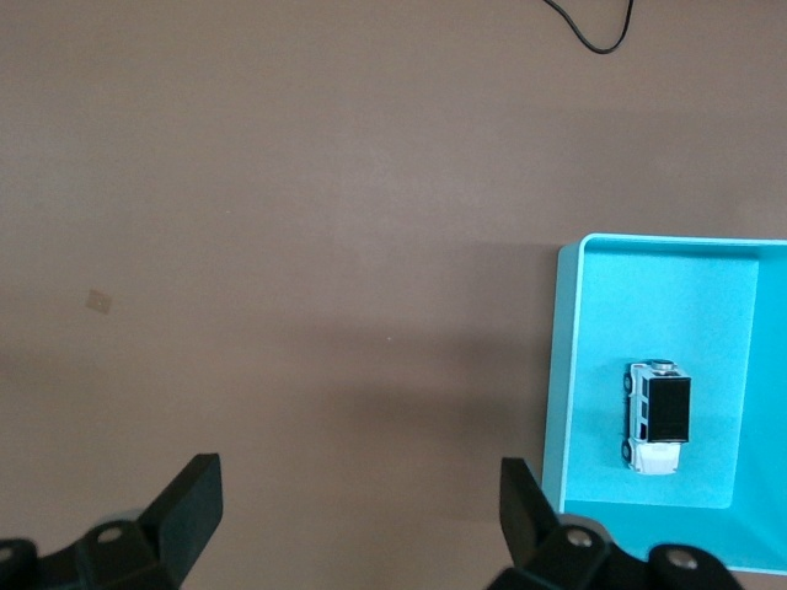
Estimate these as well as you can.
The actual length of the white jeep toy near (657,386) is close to 13 cm.
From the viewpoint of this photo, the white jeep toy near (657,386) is 50 cm away.
